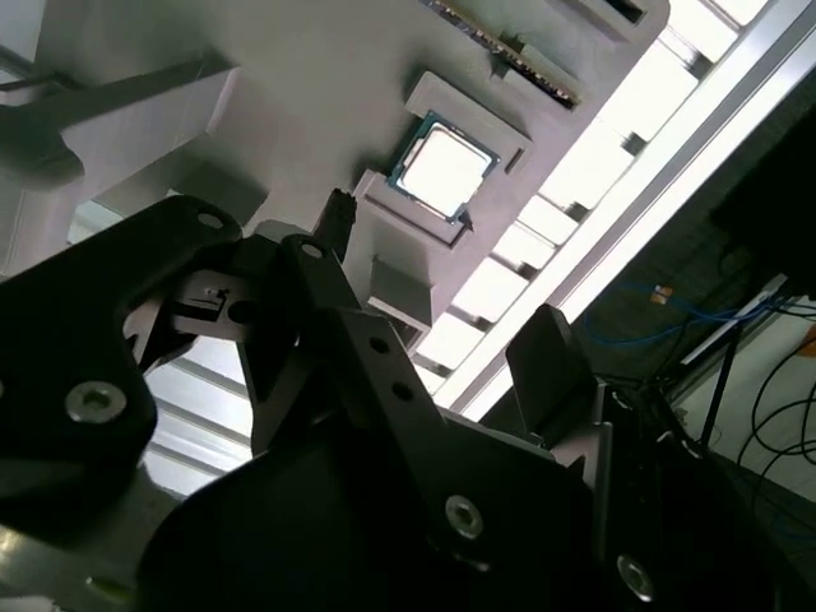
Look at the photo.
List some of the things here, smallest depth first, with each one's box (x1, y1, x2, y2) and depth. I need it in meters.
black cable: [700, 323, 742, 448], 1.093 m
blue cable: [584, 283, 774, 347], 1.273 m
black cable: [751, 440, 816, 530], 1.341 m

